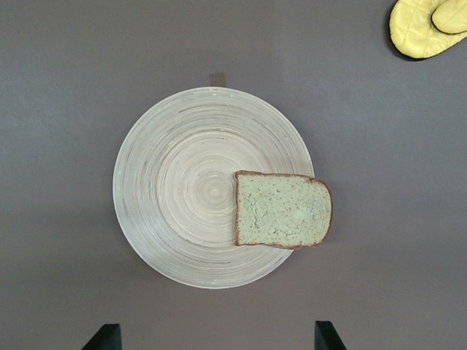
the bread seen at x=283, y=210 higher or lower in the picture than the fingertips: higher
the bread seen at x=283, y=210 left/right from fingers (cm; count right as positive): 7
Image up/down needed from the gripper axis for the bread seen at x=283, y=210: up
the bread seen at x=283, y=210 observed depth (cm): 48
